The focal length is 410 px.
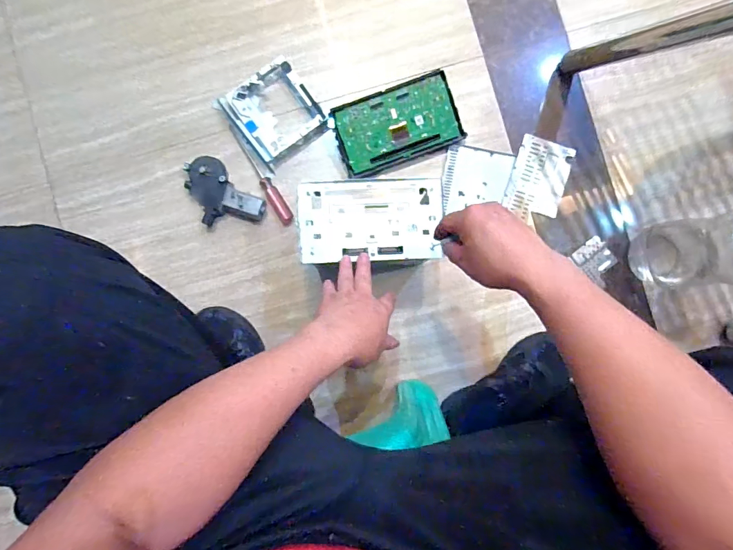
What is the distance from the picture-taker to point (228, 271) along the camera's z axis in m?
0.731

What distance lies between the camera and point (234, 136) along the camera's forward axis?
0.738 meters

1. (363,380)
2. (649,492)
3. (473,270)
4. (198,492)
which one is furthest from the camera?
(363,380)

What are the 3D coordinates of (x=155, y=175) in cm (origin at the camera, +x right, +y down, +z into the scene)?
(-38.6, -18.2, 75.8)

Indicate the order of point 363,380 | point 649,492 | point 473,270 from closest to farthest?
point 649,492 → point 473,270 → point 363,380

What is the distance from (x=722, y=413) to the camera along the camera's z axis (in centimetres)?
25.9

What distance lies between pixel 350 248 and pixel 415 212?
10.4 cm

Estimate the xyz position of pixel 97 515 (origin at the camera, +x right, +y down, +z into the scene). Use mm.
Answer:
(-168, 150, 259)

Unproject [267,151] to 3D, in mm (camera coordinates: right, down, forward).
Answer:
(-171, -214, 718)

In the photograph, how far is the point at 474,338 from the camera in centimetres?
72.5

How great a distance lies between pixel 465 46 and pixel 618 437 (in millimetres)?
699

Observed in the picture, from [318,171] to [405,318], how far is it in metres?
0.302

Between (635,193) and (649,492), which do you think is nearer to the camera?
(649,492)

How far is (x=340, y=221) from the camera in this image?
56.6 centimetres

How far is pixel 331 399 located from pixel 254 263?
27.5 centimetres

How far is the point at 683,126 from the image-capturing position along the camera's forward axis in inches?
28.90

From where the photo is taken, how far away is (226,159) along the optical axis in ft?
2.447

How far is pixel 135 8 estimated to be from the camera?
0.783 m

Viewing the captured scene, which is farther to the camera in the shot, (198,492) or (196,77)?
(196,77)

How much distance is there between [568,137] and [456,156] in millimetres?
206

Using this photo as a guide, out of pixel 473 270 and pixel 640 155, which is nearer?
pixel 473 270

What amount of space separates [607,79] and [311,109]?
52.1 centimetres

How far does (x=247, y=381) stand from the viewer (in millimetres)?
343
